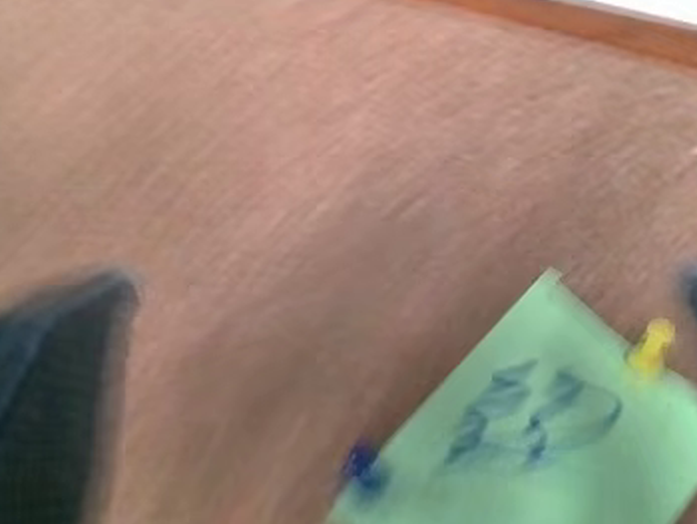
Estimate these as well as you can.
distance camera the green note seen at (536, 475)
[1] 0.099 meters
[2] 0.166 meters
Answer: 2
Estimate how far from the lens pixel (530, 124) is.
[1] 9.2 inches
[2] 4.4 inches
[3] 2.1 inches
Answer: 1
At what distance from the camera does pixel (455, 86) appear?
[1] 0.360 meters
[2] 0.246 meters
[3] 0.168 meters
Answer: 2
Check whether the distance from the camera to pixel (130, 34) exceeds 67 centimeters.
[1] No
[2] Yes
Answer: 1
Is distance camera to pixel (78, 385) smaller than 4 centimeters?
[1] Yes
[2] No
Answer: 2
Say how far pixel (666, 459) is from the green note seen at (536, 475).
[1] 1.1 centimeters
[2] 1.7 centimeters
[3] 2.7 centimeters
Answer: 3
